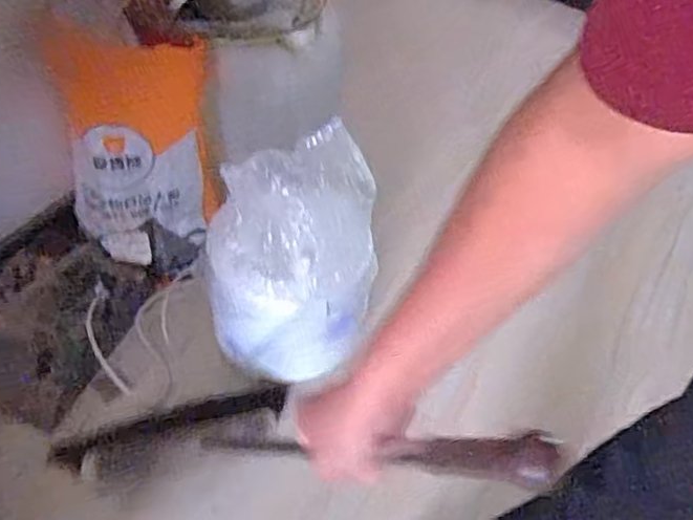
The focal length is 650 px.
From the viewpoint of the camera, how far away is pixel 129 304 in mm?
1164

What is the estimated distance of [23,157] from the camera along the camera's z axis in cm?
101.6

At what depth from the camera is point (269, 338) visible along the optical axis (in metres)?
1.026

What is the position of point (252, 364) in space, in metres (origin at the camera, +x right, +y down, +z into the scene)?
(-0.157, 0.174, 1.082)

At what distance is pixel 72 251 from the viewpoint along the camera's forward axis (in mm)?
1138

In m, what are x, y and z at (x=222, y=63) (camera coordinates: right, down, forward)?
(-0.202, -0.321, 1.062)

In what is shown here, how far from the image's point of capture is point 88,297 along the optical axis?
1.141 meters

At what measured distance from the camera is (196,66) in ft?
3.381

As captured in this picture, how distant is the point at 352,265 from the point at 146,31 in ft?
1.512

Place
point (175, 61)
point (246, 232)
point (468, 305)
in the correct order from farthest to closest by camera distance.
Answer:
point (175, 61), point (246, 232), point (468, 305)

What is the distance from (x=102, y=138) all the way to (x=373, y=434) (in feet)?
2.484

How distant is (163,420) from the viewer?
1.037m

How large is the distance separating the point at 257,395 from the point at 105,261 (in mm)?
365

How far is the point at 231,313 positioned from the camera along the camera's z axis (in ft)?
3.292

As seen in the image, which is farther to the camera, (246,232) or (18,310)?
(18,310)

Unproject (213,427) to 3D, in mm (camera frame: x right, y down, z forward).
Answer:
(-214, 269, 1047)

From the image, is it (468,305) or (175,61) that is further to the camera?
(175,61)

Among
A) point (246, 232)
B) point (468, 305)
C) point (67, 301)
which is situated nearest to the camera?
point (468, 305)

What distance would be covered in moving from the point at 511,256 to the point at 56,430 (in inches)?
36.53

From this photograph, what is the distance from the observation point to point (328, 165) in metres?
0.945

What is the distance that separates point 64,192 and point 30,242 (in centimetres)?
10.9

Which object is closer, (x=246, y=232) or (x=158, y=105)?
(x=246, y=232)
